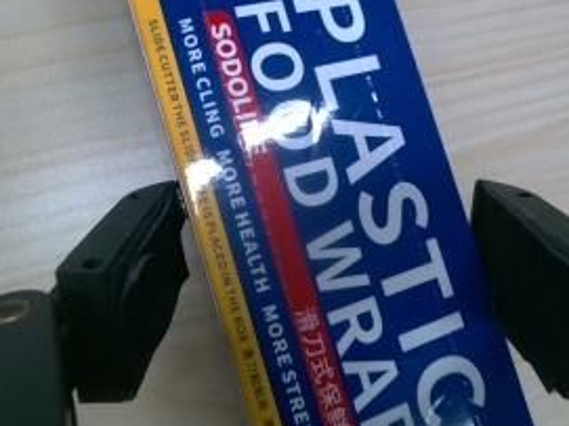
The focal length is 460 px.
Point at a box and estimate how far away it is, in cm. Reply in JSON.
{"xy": [368, 347], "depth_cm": 7.9}
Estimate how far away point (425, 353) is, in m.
0.081
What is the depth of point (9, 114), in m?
0.121
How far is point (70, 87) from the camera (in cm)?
12.5
